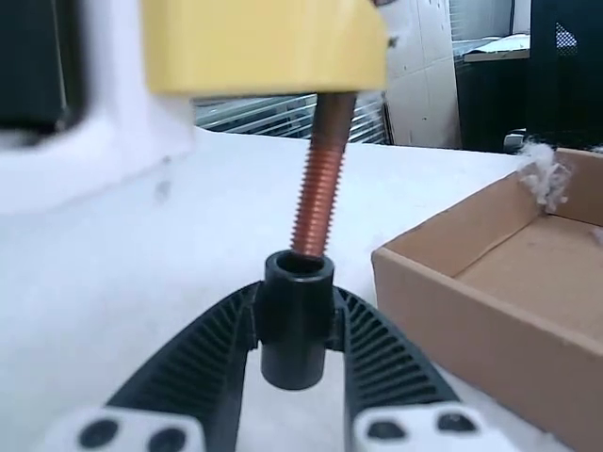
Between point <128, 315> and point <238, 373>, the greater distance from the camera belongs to point <128, 315>.
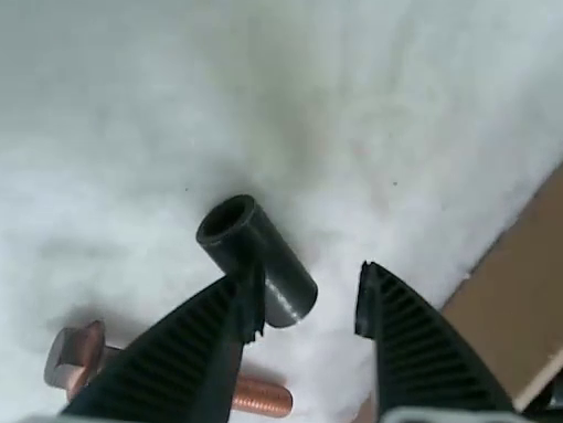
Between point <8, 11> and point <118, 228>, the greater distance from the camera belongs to point <118, 228>.
